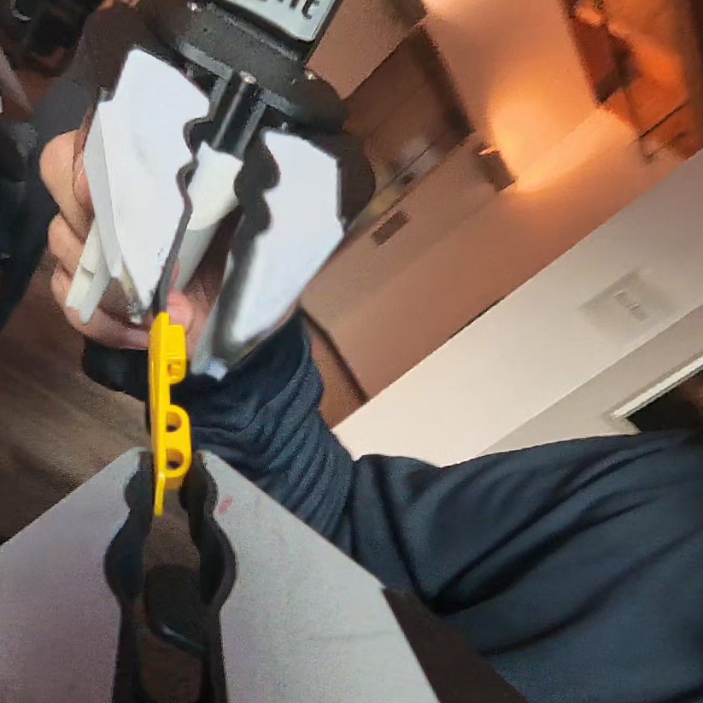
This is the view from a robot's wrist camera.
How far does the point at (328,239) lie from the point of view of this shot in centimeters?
18.7

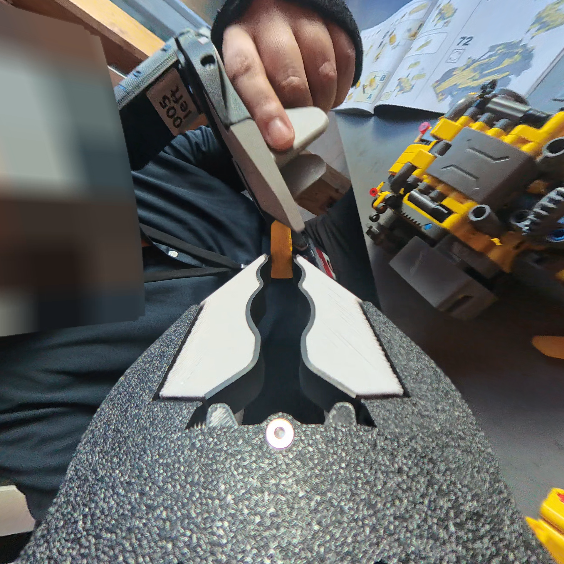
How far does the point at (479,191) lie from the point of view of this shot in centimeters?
11.1

